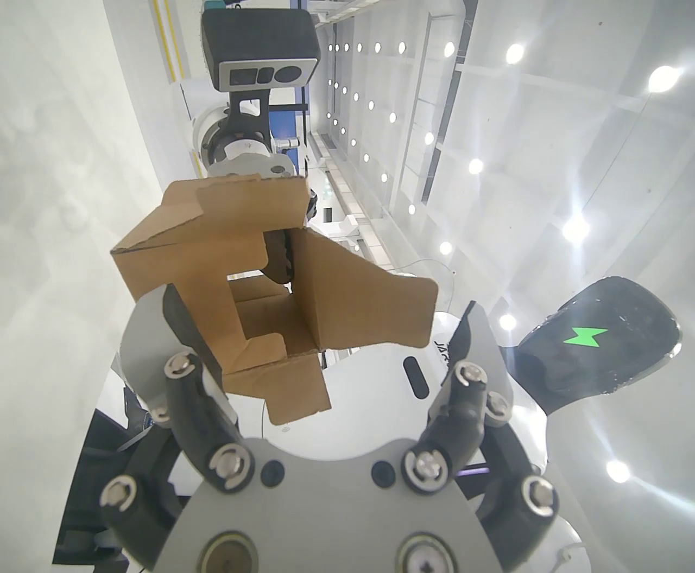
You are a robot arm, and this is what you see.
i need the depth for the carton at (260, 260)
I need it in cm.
The depth is 11.6 centimeters.
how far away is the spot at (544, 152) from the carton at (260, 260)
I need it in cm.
It's about 444.3 centimeters.
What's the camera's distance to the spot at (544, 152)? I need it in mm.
That's 3133 millimeters.
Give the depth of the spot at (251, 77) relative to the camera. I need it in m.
The camera is 0.154 meters from the spot at (251, 77).
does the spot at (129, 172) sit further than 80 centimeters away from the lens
no
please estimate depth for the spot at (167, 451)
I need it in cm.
Close to 7.3 centimeters.
